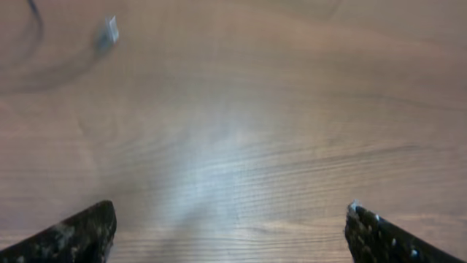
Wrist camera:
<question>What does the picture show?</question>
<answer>It shows a blurred brown wooden surface seen between two dark gripper fingers, with a small silvery item and a cord-like curve at the upper left.</answer>
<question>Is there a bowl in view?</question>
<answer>No, there is no bowl in view.</answer>
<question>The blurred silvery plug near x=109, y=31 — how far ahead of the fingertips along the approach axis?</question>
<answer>0.310m in the pointing direction.</answer>
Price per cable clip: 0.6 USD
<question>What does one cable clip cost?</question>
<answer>0.6 USD</answer>
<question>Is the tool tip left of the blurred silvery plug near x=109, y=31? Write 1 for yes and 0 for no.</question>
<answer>0</answer>
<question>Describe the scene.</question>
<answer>A blurry brown wood-grain surface fills most of the view, with a pale patch of reflected light near the middle. Dark gripper fingertips show at the two bottom corners. At the upper left there is a small silvery item and a dark, cord-like curve.</answer>
